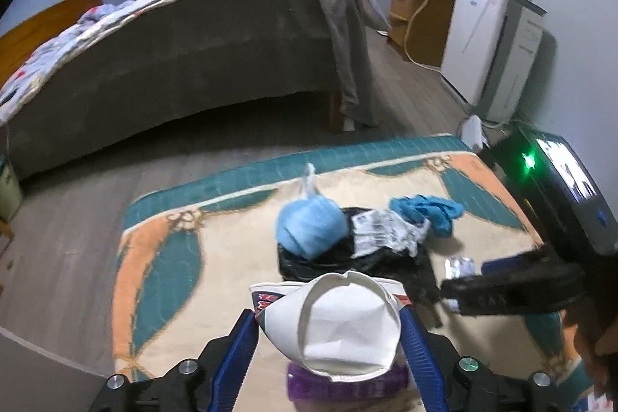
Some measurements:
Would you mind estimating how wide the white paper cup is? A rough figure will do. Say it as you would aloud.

two inches

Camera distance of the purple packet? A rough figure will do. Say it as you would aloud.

seven inches

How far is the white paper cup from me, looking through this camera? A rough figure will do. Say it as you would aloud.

four inches

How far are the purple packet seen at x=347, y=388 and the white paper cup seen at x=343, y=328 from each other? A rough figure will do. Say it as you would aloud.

four inches

